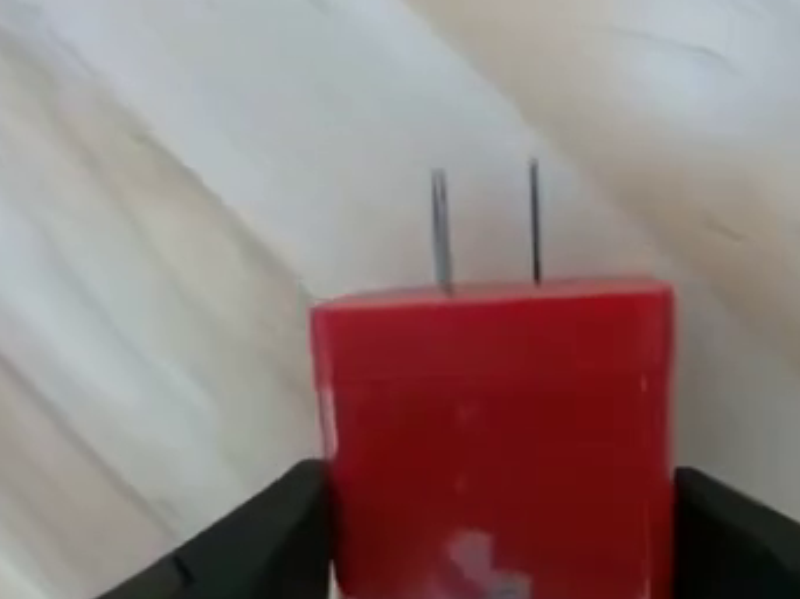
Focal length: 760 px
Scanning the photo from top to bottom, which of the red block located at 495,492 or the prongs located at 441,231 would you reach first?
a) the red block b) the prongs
b
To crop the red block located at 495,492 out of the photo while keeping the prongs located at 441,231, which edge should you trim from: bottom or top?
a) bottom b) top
a
